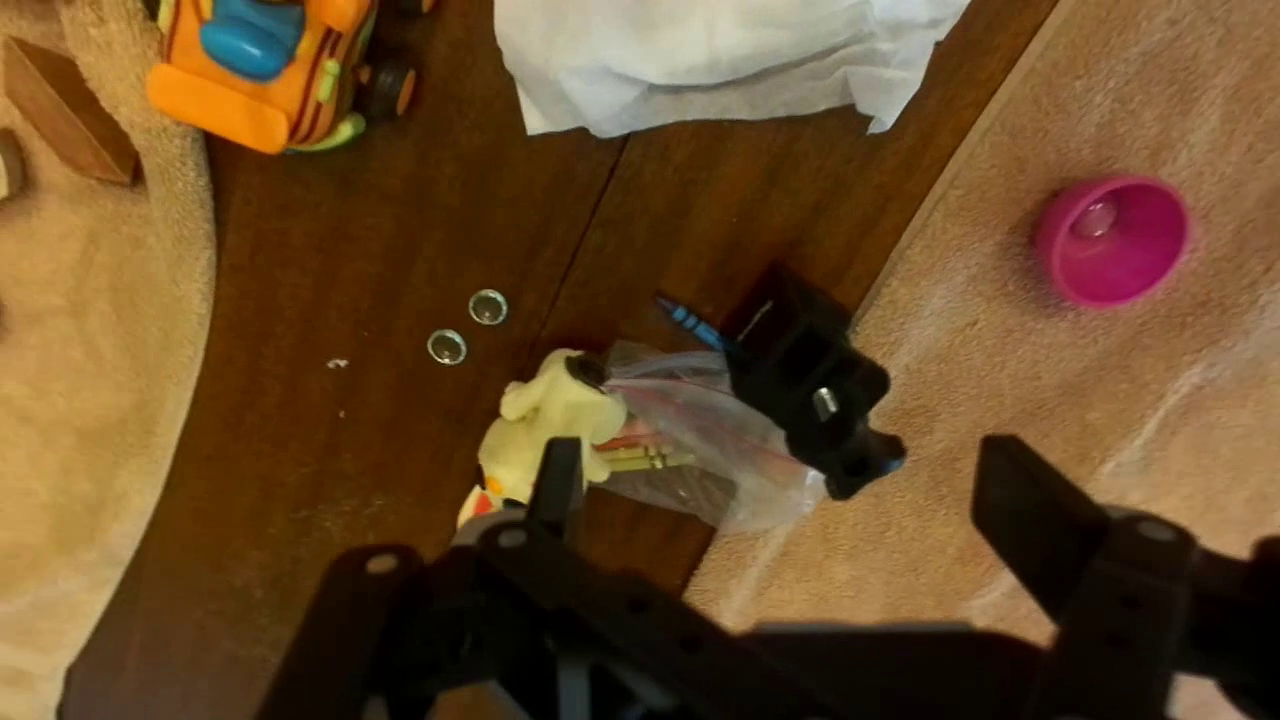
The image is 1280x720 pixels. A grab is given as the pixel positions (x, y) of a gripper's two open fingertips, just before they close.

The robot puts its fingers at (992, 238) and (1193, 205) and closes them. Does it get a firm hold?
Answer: Yes

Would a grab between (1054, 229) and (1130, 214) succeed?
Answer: No

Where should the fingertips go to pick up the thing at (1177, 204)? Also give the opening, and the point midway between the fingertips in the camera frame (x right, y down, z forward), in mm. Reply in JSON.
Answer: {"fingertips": [[1032, 300], [1154, 149]], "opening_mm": 81, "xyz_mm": [208, -64, 343]}

